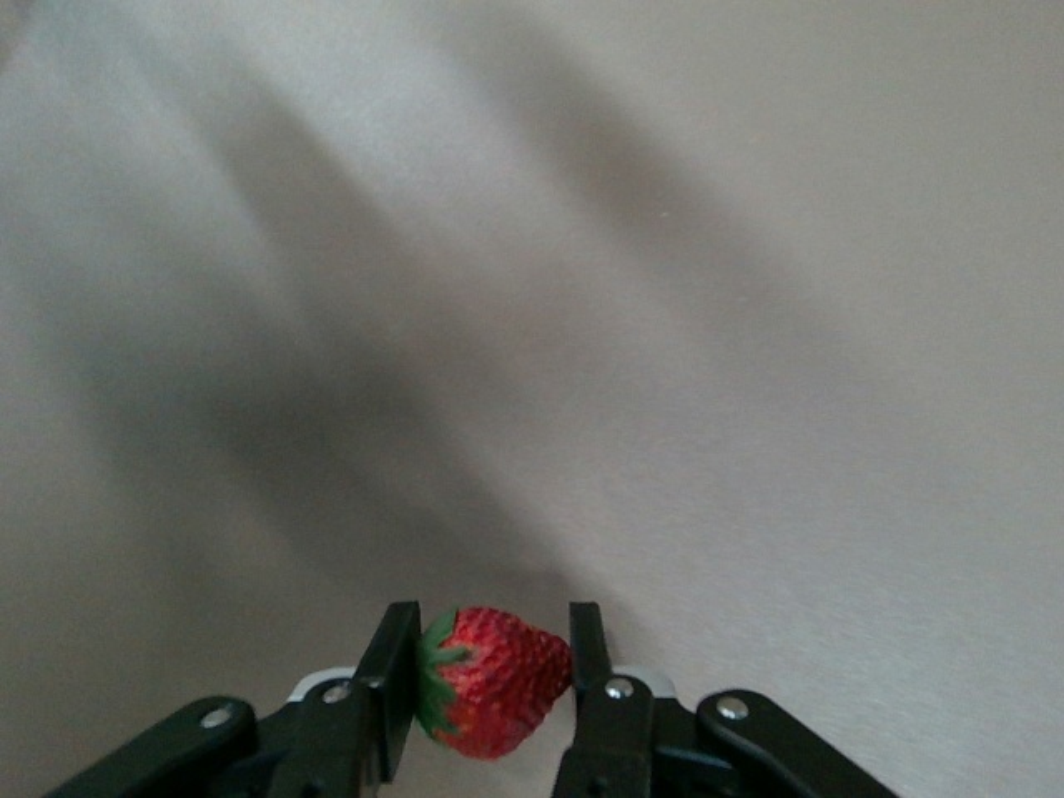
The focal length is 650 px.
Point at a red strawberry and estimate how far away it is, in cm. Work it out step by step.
Position in the image: (492, 672)
Edge pixels: (419, 651), (546, 712)
Size in the image = √((546 − 419)² + (712 − 651)²) = 141 px
Actual size ≈ 3.1 cm
Distance = focal length × actual size ÷ size in the image = 650 × 3.1 ÷ 141 = 14.3 cm
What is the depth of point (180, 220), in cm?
20.6
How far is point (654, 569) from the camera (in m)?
0.171
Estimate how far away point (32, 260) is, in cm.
20.7
